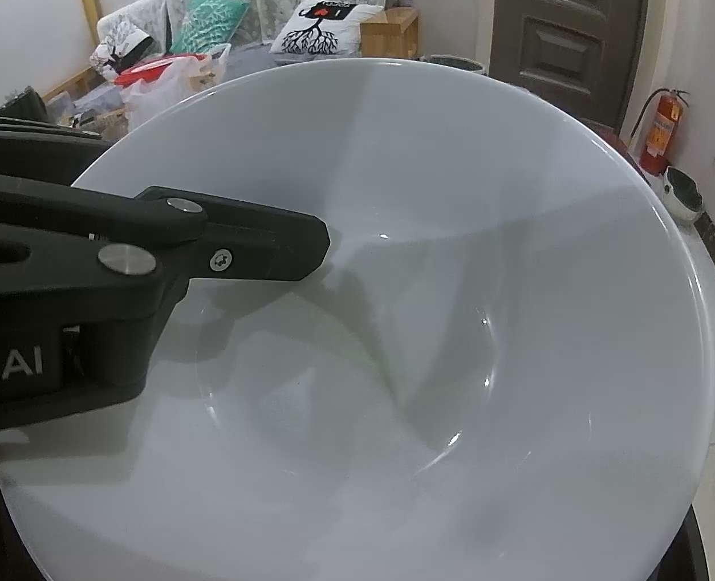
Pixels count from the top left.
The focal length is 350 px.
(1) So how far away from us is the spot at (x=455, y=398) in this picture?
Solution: Depth: 8.7 cm.
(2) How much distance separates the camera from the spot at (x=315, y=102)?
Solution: Its depth is about 8.0 cm.
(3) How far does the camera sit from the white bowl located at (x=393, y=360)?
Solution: 9.4 cm from the camera.
